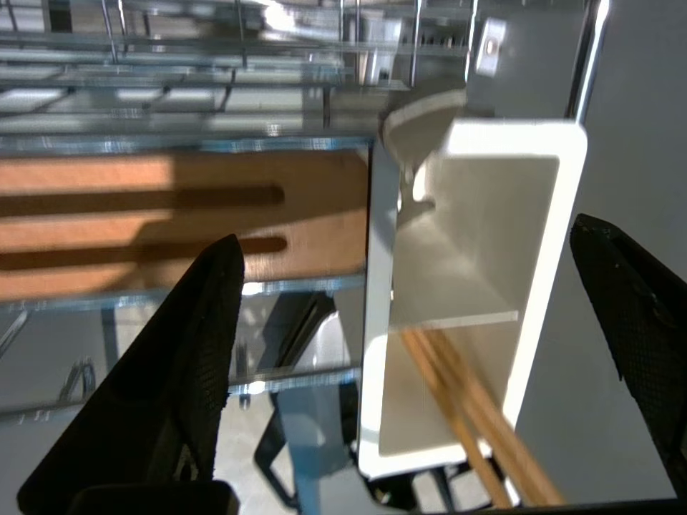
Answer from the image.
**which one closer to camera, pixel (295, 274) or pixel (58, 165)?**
pixel (58, 165)

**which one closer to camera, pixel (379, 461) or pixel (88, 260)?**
pixel (88, 260)

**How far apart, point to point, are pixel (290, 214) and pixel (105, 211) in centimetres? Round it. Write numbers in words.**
six centimetres

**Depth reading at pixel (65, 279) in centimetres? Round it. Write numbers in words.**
sixteen centimetres

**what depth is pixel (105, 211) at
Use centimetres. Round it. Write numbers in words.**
fifteen centimetres

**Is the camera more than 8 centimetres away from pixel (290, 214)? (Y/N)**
Y

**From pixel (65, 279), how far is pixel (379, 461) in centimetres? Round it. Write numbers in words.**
sixteen centimetres

